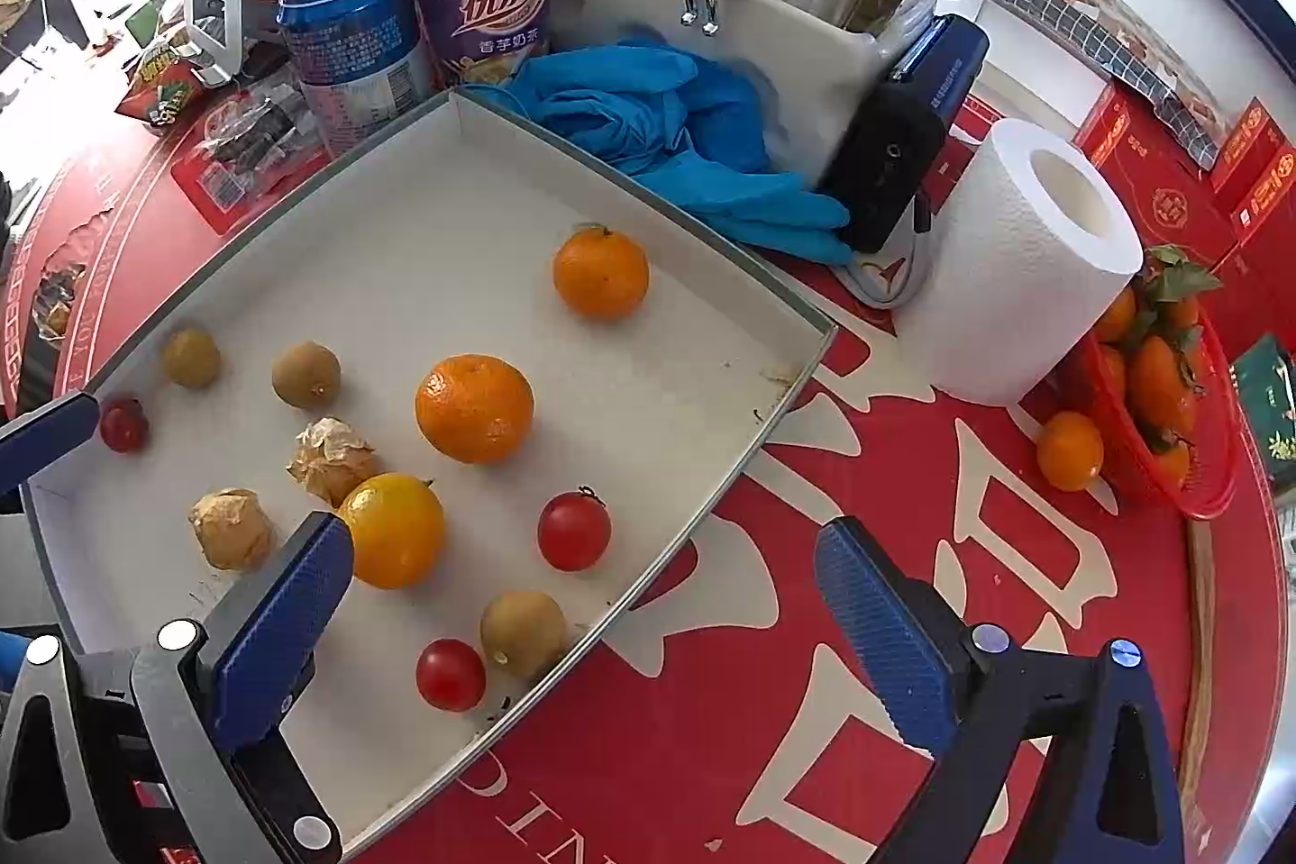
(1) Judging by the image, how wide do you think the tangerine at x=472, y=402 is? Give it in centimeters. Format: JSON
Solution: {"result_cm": 3.7}
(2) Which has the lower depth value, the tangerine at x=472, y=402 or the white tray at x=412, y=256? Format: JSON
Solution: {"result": "tangerine"}
